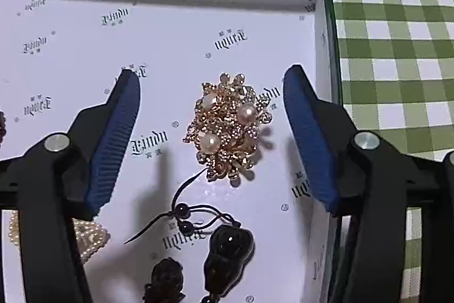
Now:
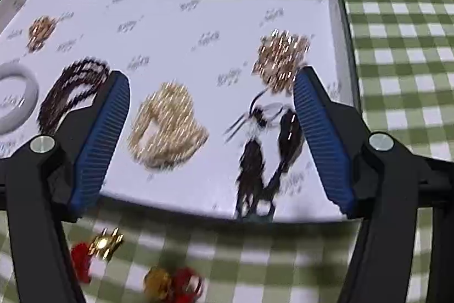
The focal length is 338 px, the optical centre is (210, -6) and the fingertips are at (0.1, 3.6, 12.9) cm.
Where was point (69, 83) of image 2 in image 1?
out of view
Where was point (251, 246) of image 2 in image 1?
out of view
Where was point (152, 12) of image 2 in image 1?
[68, 26]
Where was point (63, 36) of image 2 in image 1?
out of view
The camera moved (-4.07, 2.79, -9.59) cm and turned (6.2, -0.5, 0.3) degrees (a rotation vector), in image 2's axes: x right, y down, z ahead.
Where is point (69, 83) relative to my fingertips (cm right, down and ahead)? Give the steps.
Match in image 1: out of view, so can't triangulate
Depth: about 23.6 cm
Right of the camera: about -10.7 cm
Down from the camera: about 6.9 cm
From the fingertips = (right, down, depth) - fingertips = (-10.7, 6.9, 23.6) - (0.1, 3.6, 12.9) = (-10.8, 3.3, 10.7) cm
Between the fingers? no
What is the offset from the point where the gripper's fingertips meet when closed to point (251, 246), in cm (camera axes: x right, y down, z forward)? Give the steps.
Match in image 1: out of view, so can't triangulate
Depth: about 14.0 cm
Right of the camera: about 2.2 cm
Down from the camera: about 13.3 cm
From the fingertips = (right, down, depth) - fingertips = (2.2, 13.3, 14.0) - (0.1, 3.6, 12.9) = (2.1, 9.7, 1.1) cm
Between the fingers? no
